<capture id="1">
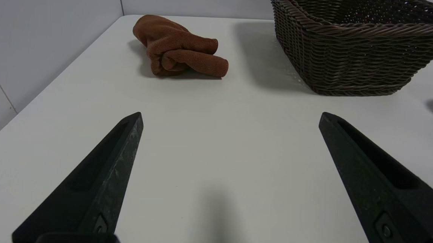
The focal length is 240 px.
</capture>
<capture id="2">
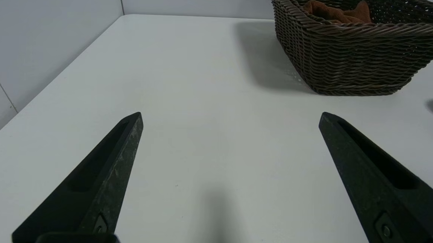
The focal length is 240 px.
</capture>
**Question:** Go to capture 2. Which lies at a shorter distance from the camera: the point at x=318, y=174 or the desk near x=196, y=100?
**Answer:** the point at x=318, y=174

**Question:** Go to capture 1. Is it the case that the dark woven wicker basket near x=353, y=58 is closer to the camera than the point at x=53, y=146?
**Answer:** nope

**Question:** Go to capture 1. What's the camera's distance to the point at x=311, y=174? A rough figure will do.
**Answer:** 24 centimetres

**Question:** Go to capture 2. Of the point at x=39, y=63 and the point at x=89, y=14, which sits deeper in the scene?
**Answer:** the point at x=89, y=14

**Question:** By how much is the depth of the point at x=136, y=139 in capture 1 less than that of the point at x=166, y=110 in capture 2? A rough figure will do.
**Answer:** 19 centimetres

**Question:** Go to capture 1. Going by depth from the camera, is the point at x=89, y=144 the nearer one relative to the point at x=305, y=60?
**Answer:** yep

